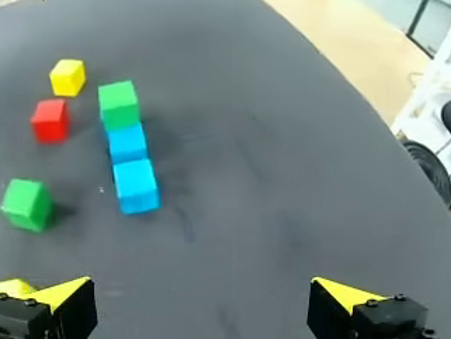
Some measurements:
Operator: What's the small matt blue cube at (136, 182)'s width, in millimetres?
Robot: 30 millimetres
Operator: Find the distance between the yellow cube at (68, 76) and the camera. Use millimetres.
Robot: 287 millimetres
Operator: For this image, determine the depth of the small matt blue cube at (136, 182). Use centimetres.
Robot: 22.0 centimetres
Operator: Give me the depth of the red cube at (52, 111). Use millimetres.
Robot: 253 millimetres
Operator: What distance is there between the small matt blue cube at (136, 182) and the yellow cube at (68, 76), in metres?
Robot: 0.169 metres
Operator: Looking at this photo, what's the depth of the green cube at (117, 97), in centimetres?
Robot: 23.0 centimetres
